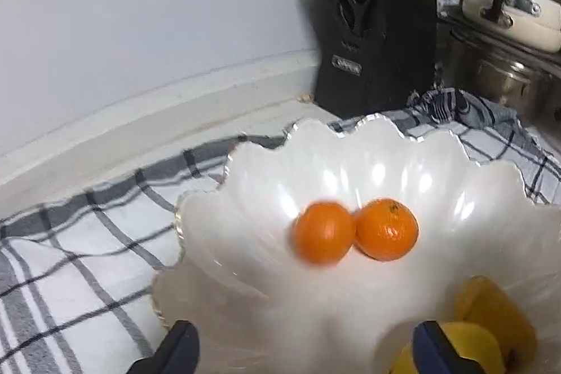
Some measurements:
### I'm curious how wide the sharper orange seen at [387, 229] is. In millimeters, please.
47 millimeters.

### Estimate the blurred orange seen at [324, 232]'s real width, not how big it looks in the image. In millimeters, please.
45 millimeters.

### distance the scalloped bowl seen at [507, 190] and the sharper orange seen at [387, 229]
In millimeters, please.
117 millimeters.

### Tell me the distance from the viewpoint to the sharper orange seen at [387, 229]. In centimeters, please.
23.6 centimeters.

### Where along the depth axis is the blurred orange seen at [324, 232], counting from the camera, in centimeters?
22.5 centimeters.

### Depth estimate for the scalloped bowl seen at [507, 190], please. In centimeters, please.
25.2 centimeters.

